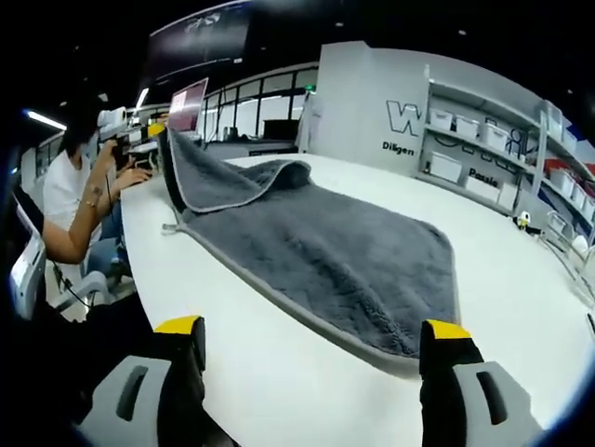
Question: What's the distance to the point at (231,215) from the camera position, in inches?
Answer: 11.3 in

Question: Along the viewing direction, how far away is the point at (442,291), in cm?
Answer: 17.6 cm

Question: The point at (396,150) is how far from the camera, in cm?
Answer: 237.5 cm

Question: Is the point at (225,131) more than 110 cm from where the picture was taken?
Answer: yep

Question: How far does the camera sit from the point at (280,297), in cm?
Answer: 16.3 cm

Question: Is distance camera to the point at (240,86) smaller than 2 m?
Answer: nope

